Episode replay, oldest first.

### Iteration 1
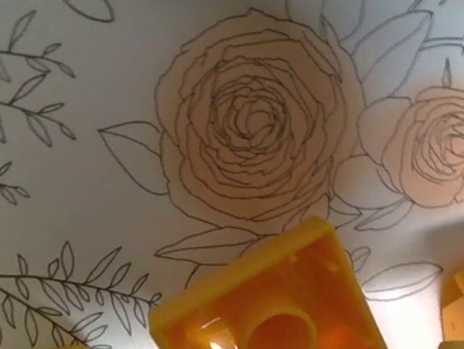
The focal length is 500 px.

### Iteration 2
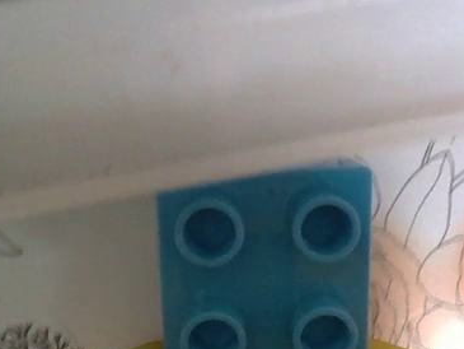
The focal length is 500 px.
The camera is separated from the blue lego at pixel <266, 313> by 7.3 centimeters.
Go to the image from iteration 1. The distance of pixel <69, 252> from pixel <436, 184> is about 7.6 centimeters.
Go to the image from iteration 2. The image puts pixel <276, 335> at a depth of 7.3 centimeters.
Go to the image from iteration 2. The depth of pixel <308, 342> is 7.4 centimeters.
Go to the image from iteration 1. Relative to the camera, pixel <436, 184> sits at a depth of 10.5 centimeters.
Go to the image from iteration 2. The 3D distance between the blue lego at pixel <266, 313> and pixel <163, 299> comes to 1.5 centimeters.
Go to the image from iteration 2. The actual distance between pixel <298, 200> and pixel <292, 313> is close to 1.7 centimeters.
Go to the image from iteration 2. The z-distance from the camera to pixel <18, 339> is 9.4 centimeters.
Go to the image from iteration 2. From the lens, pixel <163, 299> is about 7.3 centimeters away.
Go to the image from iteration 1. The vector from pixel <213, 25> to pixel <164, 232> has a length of 3.8 centimeters.
